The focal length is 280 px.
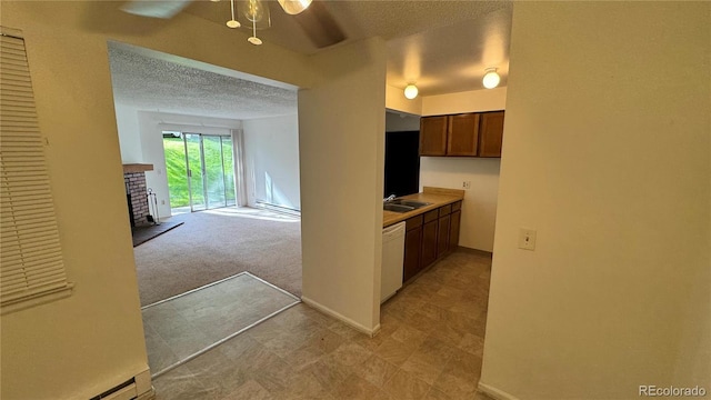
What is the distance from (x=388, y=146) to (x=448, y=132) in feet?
3.67

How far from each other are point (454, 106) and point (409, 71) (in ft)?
4.45

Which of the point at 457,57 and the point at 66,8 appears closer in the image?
the point at 66,8

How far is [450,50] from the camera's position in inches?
93.7

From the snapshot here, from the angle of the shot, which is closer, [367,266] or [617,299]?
[617,299]

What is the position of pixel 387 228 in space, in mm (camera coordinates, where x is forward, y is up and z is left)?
(2645, -269, -301)

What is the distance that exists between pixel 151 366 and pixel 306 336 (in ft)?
3.62

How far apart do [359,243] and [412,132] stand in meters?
2.87

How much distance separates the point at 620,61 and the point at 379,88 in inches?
52.1

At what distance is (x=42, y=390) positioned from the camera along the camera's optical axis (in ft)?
4.66

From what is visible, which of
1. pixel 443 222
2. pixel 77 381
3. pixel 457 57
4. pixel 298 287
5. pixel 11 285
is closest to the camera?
pixel 11 285

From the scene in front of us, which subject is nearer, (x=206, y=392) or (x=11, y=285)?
(x=11, y=285)

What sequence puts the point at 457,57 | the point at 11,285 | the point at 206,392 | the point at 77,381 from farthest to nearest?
the point at 457,57 > the point at 206,392 > the point at 77,381 > the point at 11,285

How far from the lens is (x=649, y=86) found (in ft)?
3.95

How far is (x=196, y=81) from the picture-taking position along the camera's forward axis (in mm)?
3316

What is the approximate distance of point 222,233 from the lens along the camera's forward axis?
17.4 feet

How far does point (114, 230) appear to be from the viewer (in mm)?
1563

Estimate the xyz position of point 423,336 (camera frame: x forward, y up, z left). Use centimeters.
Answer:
(238, -116, -58)

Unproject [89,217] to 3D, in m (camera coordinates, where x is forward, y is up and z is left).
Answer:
(1.48, -0.09, 1.41)

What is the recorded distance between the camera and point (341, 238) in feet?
8.07

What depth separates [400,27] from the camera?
187 centimetres

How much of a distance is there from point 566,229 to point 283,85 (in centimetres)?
221

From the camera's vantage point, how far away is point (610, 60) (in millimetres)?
1260
